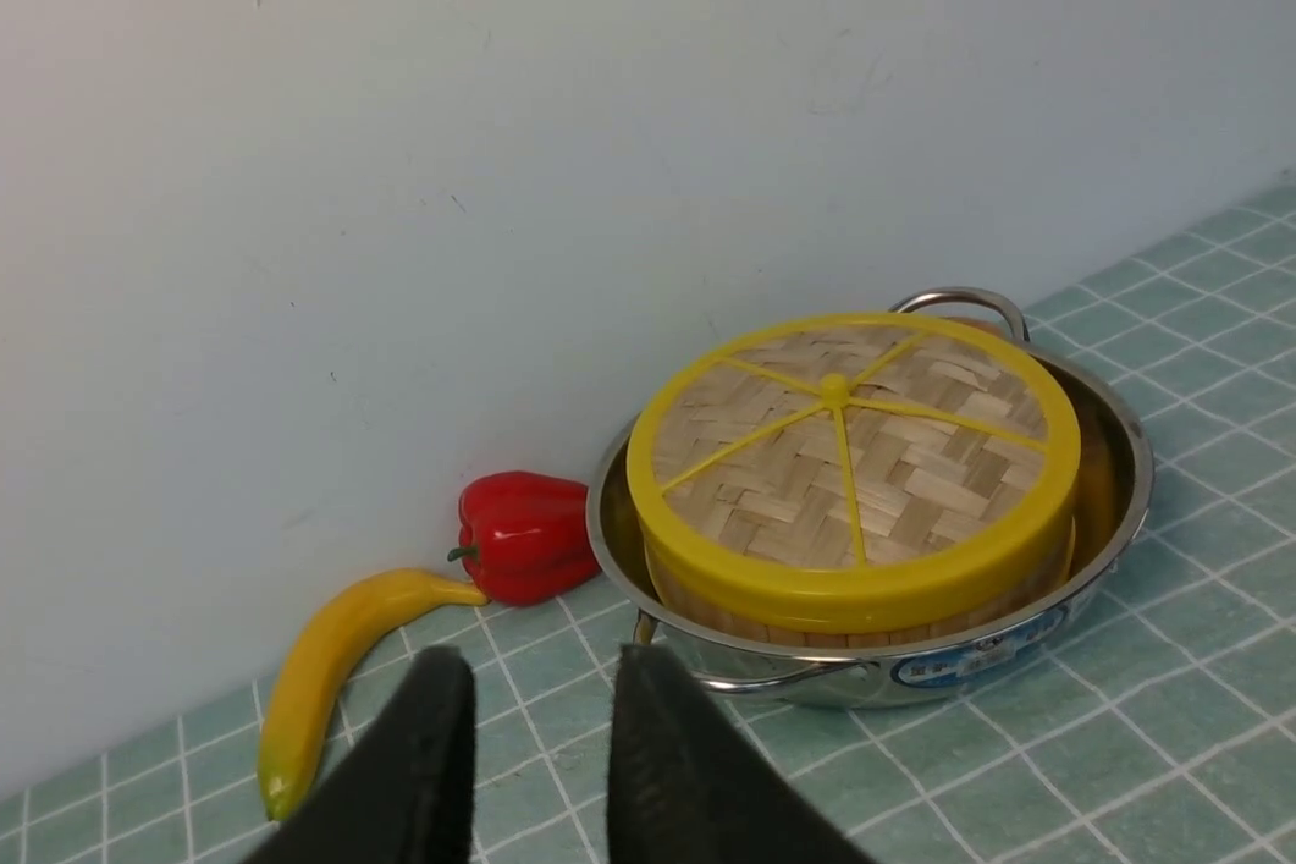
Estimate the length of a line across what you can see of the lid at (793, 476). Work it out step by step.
Physical span ≈ 21.0 cm
Edges: (633, 496), (1078, 441)
Span in the image = sqrt((1078 - 633)^2 + (496 - 441)^2) = 448 px
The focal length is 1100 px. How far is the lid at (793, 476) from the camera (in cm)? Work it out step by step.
Depth = focal length * physical span / span in the image = 1100 * 21.0 / 448 = 51.6 cm
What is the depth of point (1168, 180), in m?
0.77
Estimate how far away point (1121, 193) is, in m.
0.76
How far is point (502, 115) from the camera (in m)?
0.57
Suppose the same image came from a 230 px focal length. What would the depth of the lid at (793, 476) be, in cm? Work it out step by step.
Depth = focal length * physical span / span in the image = 230 * 21.0 / 448 = 10.8 cm
